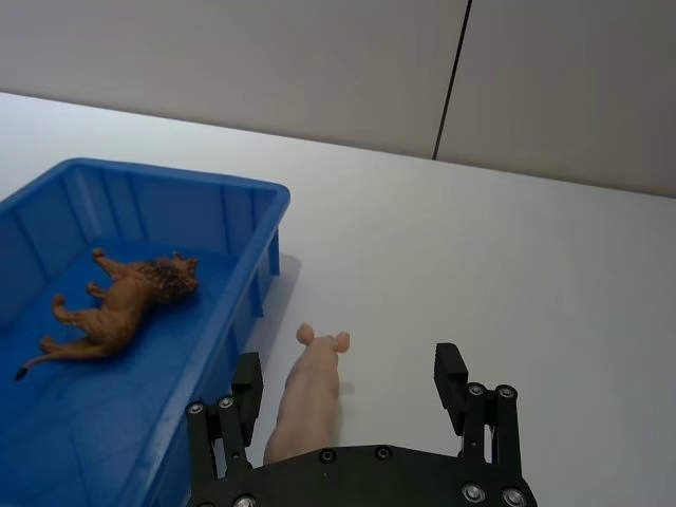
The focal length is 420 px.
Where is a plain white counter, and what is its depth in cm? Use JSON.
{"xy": [475, 265], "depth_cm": 37.4}
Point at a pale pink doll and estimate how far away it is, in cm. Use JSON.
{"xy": [312, 386], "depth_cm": 20.7}
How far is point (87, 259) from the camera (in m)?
0.333
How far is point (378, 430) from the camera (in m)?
0.246
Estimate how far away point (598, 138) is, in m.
0.480
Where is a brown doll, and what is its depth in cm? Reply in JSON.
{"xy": [121, 301], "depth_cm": 26.6}
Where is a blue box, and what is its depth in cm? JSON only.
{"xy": [160, 174], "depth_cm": 31.1}
